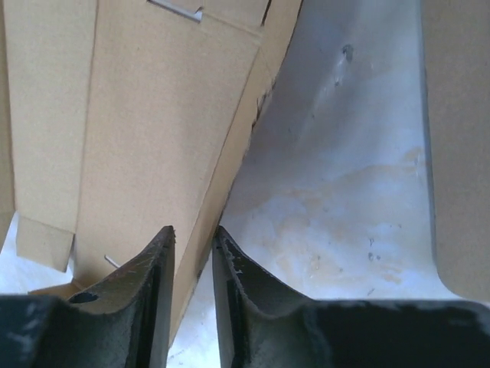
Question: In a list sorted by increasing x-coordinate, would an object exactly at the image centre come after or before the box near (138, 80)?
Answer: After.

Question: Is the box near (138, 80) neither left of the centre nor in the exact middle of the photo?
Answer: No.

